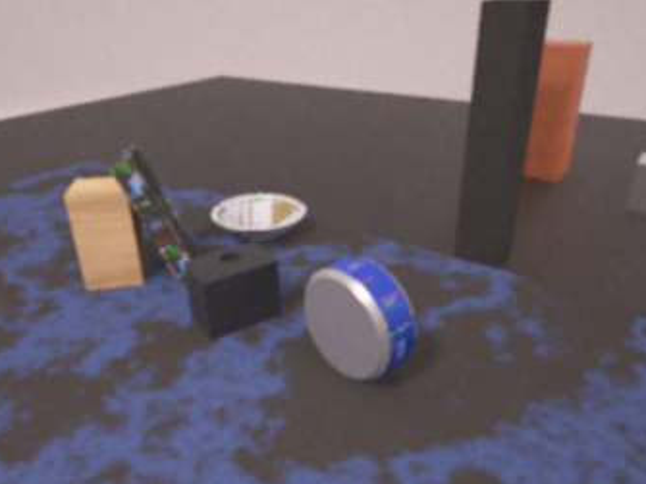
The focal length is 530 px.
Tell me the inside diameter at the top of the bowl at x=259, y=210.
9.9 centimeters

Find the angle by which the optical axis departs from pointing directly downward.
64 degrees

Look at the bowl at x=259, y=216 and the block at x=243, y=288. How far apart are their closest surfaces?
8.3 centimeters

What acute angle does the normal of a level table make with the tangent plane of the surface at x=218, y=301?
0 degrees

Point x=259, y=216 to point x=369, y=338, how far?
32.4 centimeters

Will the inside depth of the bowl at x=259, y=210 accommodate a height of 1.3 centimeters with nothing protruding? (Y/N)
Y

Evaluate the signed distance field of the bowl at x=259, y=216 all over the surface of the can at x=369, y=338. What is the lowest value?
16.3 centimeters

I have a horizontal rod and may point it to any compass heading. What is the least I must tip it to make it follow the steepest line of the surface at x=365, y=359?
90 degrees

